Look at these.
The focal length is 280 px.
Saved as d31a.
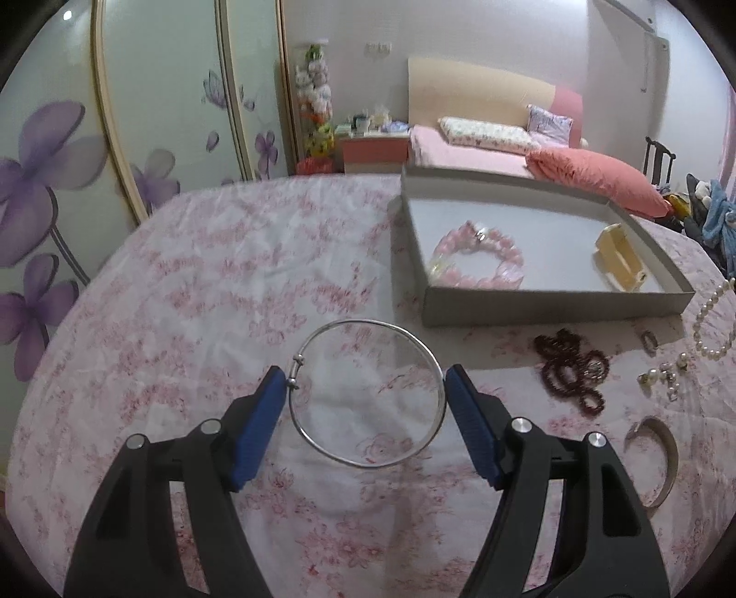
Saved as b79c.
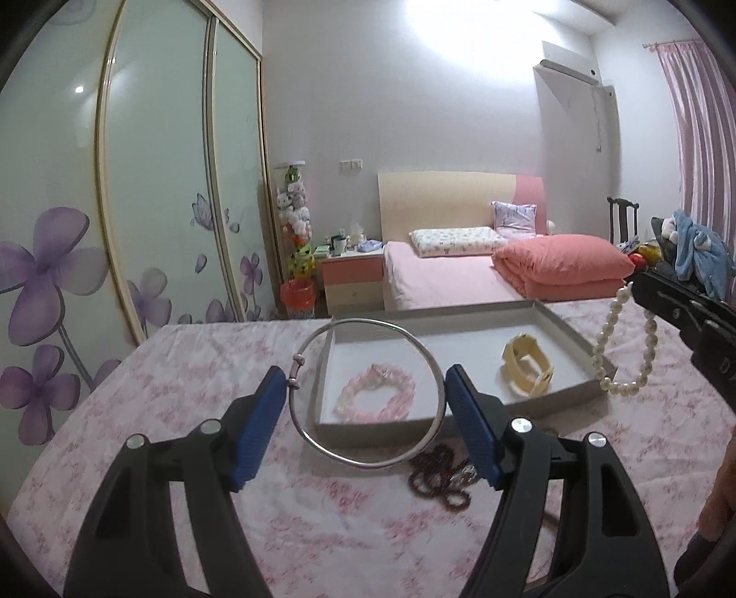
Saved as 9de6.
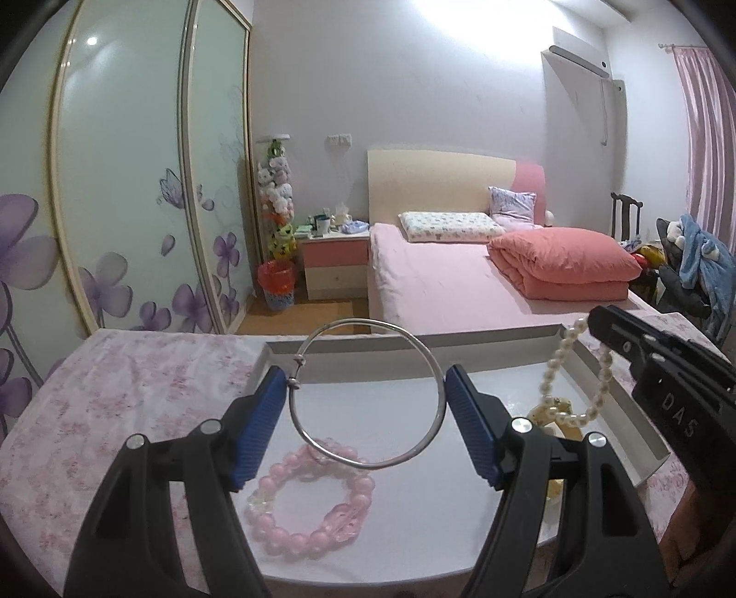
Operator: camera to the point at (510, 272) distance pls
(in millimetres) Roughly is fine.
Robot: Approx. 1204 mm
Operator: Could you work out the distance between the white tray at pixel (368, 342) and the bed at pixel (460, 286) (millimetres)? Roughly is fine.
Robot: Approx. 970 mm
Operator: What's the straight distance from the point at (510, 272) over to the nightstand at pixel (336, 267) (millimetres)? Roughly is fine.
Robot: Approx. 1116 mm
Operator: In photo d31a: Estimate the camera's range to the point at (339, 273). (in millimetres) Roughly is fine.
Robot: Approx. 218 mm
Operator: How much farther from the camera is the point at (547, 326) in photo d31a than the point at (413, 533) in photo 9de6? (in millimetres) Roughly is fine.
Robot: 43 mm
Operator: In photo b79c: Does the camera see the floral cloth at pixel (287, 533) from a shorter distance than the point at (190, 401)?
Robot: Yes
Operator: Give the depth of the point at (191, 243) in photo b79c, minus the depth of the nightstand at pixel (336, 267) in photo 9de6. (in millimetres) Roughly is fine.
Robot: -760 mm
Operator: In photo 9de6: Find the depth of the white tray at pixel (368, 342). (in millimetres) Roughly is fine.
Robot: Approx. 267 mm
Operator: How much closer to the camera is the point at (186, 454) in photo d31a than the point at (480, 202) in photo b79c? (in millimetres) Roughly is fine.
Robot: 2018 mm
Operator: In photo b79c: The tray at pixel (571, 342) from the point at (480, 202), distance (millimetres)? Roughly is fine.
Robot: Approx. 2059 mm
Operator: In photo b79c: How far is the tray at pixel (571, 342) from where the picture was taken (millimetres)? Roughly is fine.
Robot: Approx. 306 mm
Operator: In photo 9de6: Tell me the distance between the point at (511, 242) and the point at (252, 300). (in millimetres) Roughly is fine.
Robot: Approx. 1746 mm
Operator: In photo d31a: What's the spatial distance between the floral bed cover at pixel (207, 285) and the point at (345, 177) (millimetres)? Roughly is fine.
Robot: Approx. 242 mm
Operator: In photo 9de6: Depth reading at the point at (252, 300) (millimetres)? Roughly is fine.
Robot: Approx. 1986 mm
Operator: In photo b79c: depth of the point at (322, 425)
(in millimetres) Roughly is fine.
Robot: Approx. 214 mm
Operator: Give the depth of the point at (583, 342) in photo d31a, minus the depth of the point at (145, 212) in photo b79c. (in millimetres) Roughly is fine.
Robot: -621 mm
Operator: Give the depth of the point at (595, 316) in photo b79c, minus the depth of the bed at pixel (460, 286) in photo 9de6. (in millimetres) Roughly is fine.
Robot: -761 mm
